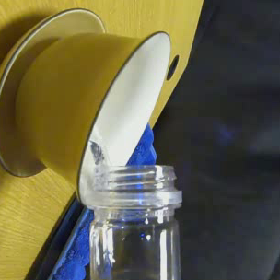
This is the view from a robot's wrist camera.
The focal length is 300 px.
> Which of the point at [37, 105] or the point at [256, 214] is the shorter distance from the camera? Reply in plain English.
The point at [37, 105] is nearer the lens.
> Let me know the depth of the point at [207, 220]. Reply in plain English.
Somewhere near 54.7 centimetres.
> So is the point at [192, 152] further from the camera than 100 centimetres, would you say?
no
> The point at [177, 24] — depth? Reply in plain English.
Somewhere near 47.5 centimetres.
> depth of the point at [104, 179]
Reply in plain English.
11.5 centimetres from the camera.
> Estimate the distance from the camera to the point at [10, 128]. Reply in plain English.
Its depth is about 11.1 centimetres.
